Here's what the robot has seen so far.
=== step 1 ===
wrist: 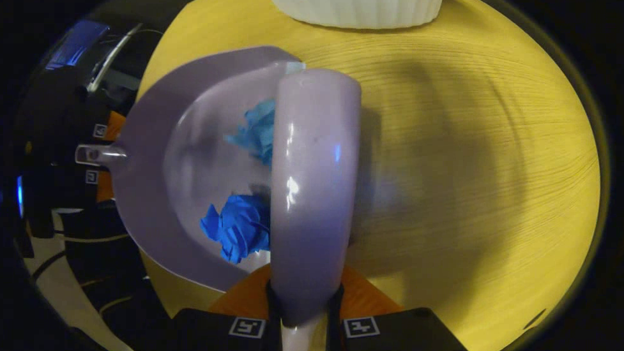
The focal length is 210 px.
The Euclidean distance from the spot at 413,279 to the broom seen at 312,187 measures 12.4 centimetres.
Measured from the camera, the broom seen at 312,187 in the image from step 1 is 8.3 centimetres away.
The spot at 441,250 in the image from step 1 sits 12.1 centimetres from the camera.
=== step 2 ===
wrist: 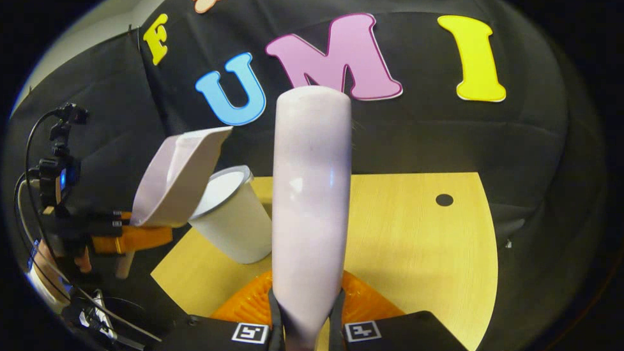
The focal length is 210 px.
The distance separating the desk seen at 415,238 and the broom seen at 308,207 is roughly 44.5 centimetres.
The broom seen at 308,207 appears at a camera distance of 8.9 centimetres.
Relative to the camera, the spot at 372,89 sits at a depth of 48.4 centimetres.
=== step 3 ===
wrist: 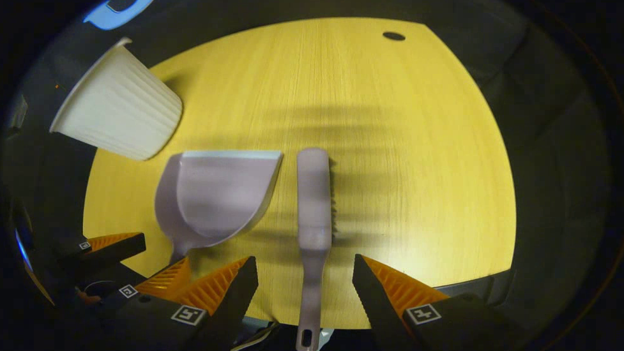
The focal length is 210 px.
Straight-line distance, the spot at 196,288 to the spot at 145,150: 39.2 centimetres.
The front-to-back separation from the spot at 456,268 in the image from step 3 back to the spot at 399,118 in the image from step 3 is 8.0 centimetres.
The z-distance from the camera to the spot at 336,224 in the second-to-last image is 9.1 centimetres.
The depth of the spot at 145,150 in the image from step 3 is 32.4 centimetres.
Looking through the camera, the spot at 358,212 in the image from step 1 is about 14.2 centimetres away.
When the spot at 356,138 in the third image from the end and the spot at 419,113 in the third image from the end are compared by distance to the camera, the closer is the spot at 356,138 in the third image from the end.
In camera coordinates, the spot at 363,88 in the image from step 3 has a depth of 31.0 centimetres.
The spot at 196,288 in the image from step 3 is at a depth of 9.0 centimetres.
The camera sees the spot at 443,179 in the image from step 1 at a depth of 12.3 centimetres.
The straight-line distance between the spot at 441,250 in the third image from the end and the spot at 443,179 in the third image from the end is 5.9 centimetres.
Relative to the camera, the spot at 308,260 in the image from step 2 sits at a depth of 8.8 centimetres.
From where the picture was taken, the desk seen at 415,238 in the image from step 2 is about 42.4 centimetres away.
